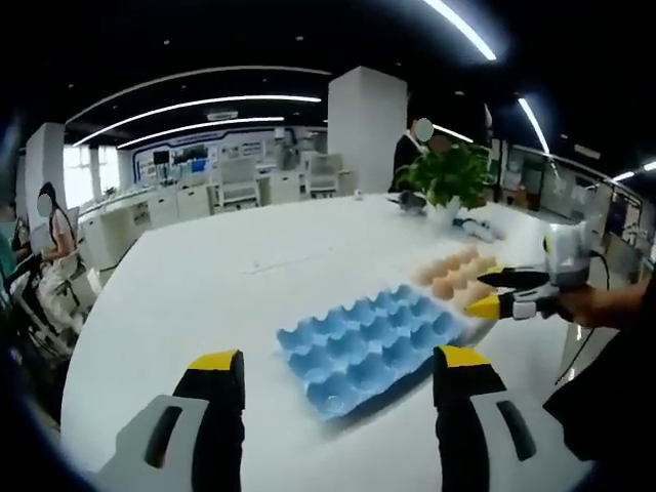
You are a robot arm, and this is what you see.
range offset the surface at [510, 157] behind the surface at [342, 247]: 3.70 meters.
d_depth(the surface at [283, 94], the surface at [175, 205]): 2.04 meters.
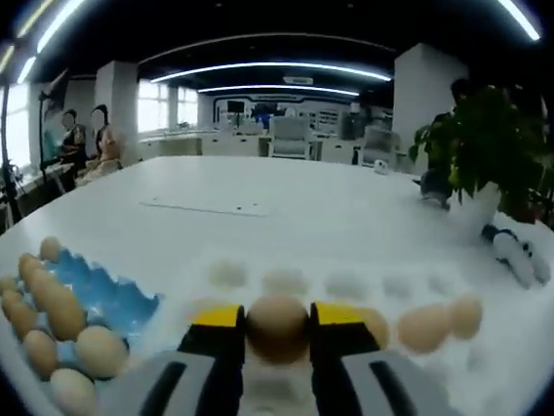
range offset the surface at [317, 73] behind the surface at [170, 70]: 1.06 meters.
